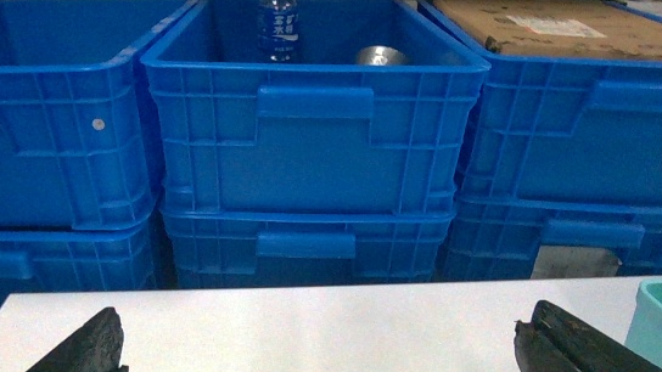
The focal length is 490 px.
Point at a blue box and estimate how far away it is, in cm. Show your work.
Position in the image: (323, 135)
Edge pixels: (157, 104), (473, 104)
Apparent span = 473 - 157 = 316 px
Real span ≈ 29.1 cm
Distance from the camera = focal length × real span / apparent span = 490 × 29.1 / 316 = 45.1 cm
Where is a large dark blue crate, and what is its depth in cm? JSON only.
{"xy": [562, 129], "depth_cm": 49.9}
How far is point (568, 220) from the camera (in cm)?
54.4
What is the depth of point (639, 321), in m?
0.340
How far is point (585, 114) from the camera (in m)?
0.488
